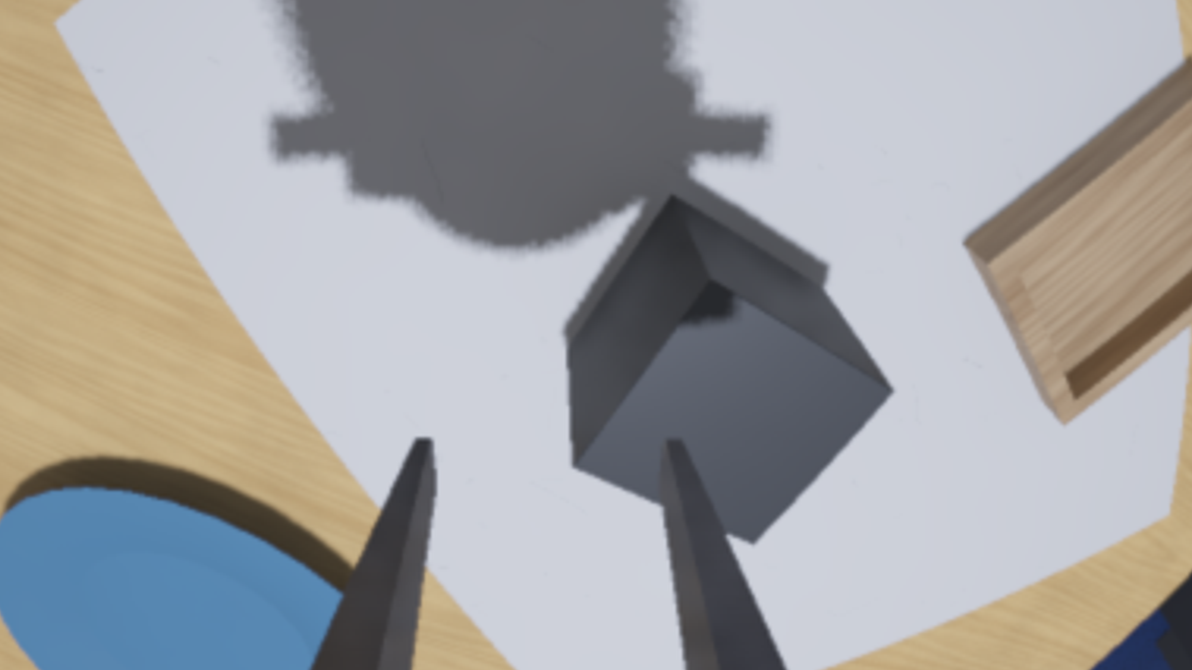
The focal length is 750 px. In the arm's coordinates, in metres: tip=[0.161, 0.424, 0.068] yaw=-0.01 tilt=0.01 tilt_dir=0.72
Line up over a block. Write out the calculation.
Block: pixel (718, 372)
Where the gripper would land: (547, 242)
Gap right in the picture: about 0.033 m
Gap up in the picture: about -0.007 m
Picture right, in the arm's axes = (cos(yaw), sin(yaw)) = (cos(-0.01), sin(-0.01)) = (1.000, -0.010)
Picture up, in the arm's axes = (-sin(yaw), cos(yaw)) = (0.010, 1.000)
Move = gap right * picture right + gap up * picture up = 0.033 * (1.000, -0.010) + (-0.007) * (0.010, 1.000) = (0.033, -0.007) m
Goal = tip + move = (0.161, 0.424) + (0.033, -0.007) = (0.194, 0.417) m
Length of the move = sqrt(0.033^2 + (-0.007)^2) = 0.034 m
Lined up before moving (within 0.02 m)? 0.034 >= 0.02, so no
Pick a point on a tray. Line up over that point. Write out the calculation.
Tray: pixel (1127, 243)
Where the gripper would land: (547, 242)
Gap right in the picture: about 0.173 m
Gap up in the picture: about 0.012 m
Picture right, in the arm's axes = (cos(yaw), sin(yaw)) = (cos(-0.01), sin(-0.01)) = (1.000, -0.010)
Picture up, in the arm's axes = (-sin(yaw), cos(yaw)) = (0.010, 1.000)
Move = gap right * picture right + gap up * picture up = 0.173 * (1.000, -0.010) + 0.012 * (0.010, 1.000) = (0.173, 0.010) m
Goal = tip + move = (0.161, 0.424) + (0.173, 0.010) = (0.334, 0.434) m
Length of the move = sqrt(0.173^2 + 0.010^2) = 0.173 m
Lined up before moving (within 0.02 m)? 0.173 >= 0.02, so no
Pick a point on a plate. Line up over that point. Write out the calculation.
Plate: pixel (158, 618)
Where the gripper would land: (547, 242)
Gap right in the picture: about -0.153 m
Gap up in the picture: about -0.148 m
Picture right, in the arm's axes = (cos(yaw), sin(yaw)) = (cos(-0.01), sin(-0.01)) = (1.000, -0.010)
Picture up, in the arm's axes = (-sin(yaw), cos(yaw)) = (0.010, 1.000)
Move = gap right * picture right + gap up * picture up = -0.153 * (1.000, -0.010) + (-0.148) * (0.010, 1.000) = (-0.154, -0.146) m
Goal = tip + move = (0.161, 0.424) + (-0.154, -0.146) = (0.007, 0.278) m
Length of the move = sqrt((-0.154)^2 + (-0.146)^2) = 0.212 m
Lined up before moving (within 0.02 m)? 0.212 >= 0.02, so no
